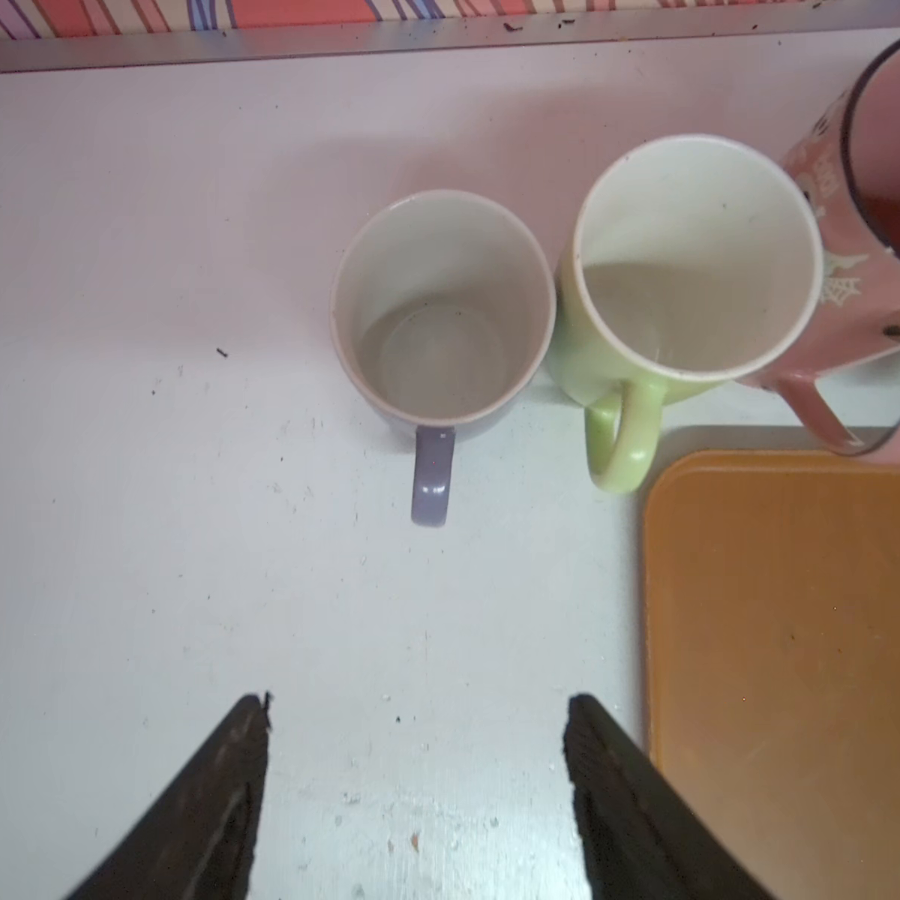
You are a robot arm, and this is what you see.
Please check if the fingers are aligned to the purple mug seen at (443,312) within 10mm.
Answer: nope
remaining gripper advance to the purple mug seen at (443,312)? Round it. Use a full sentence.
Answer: Counting only the direction the gripper points, the purple mug seen at (443,312) is ahead of the jaw tips by 0.22m.
